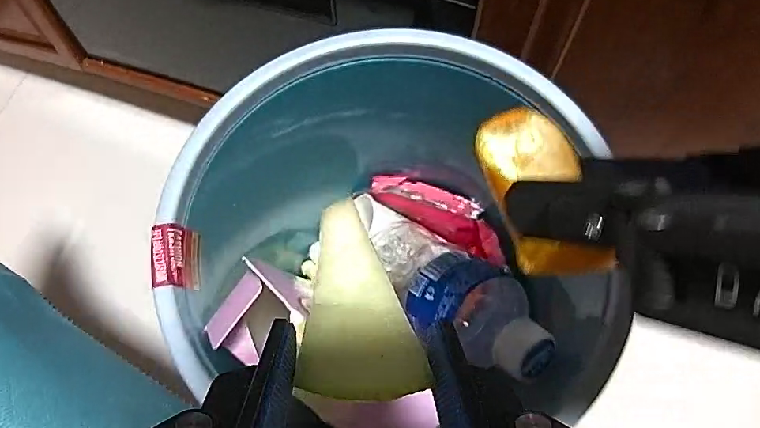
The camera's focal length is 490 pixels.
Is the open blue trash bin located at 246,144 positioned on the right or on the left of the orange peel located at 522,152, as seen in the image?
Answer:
left
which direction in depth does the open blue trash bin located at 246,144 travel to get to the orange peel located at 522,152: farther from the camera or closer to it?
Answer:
closer
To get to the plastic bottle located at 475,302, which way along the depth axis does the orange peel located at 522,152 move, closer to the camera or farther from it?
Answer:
farther
